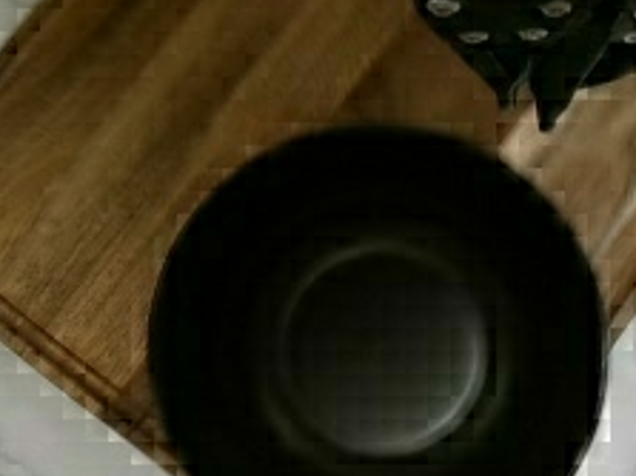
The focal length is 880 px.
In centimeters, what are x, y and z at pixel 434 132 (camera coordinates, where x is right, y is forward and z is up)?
(4.5, 33.7, 4.1)

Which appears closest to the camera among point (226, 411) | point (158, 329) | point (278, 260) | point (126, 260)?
point (158, 329)

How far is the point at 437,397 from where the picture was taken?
372 mm

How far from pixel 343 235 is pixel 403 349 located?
56 millimetres

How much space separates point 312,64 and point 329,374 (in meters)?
0.147

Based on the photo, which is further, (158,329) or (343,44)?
(343,44)

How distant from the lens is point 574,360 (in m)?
0.326

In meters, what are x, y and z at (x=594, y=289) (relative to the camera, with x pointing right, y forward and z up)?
(0.100, 0.313, -0.019)

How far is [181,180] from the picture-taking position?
1.361ft

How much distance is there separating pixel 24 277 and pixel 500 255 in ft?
0.714

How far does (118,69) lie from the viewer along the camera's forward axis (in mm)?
432

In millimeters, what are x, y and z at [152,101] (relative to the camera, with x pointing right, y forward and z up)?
(-79, 426, 65)

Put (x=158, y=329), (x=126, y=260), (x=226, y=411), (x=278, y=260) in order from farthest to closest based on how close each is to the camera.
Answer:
(x=126, y=260) → (x=278, y=260) → (x=226, y=411) → (x=158, y=329)

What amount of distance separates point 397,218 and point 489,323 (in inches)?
2.36

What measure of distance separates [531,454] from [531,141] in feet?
0.475

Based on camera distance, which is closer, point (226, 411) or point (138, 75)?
point (226, 411)

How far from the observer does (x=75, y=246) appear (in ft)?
1.359

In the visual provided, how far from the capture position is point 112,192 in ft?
1.371

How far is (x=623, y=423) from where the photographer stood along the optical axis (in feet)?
1.244

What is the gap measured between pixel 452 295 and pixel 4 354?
213mm

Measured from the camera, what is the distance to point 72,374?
0.403 meters

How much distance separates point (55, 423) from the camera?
0.414m

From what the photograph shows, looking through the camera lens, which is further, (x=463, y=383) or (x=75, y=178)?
(x=75, y=178)
